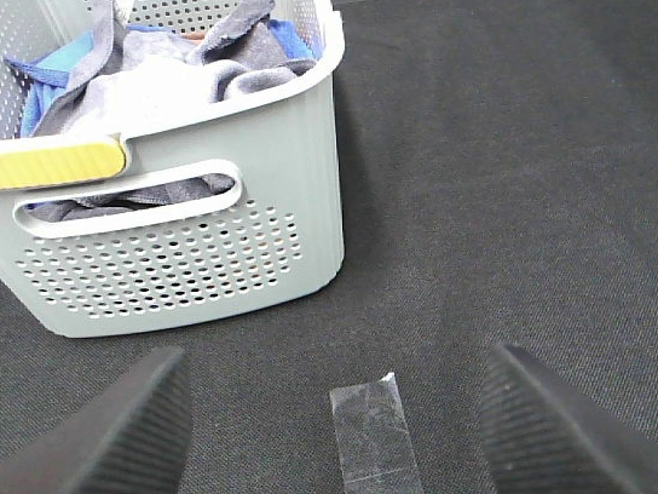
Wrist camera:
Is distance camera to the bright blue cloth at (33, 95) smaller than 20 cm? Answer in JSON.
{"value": false}
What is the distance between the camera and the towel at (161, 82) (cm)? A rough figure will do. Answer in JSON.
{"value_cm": 43}
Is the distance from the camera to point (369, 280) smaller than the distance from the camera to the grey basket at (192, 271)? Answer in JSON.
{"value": false}
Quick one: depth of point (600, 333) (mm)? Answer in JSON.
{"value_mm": 397}
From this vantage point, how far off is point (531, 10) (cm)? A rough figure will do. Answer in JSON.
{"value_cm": 66}
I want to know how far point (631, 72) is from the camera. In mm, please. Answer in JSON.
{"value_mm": 569}
